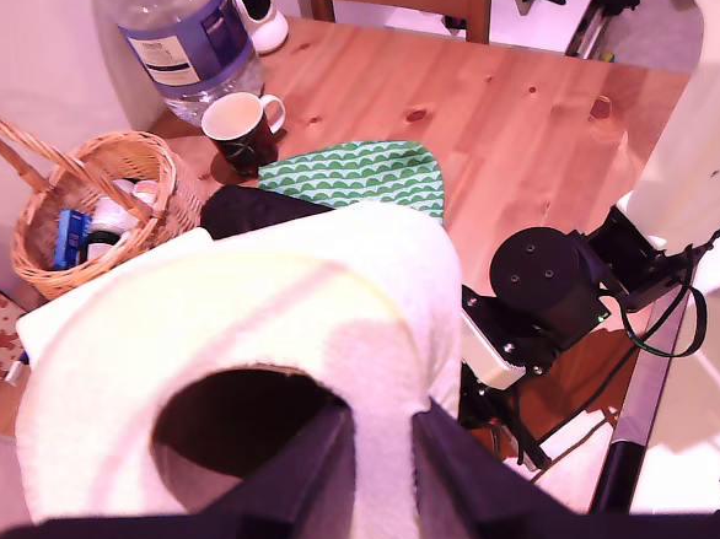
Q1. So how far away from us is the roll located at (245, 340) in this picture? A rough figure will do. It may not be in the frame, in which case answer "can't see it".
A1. Roughly 109 mm

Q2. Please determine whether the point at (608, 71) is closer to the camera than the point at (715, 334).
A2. No

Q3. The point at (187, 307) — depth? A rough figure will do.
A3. Roughly 110 mm

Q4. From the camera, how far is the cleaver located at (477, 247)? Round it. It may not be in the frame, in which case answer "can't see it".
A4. can't see it

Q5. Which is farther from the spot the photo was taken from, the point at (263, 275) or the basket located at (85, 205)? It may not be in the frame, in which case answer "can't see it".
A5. The basket located at (85, 205)

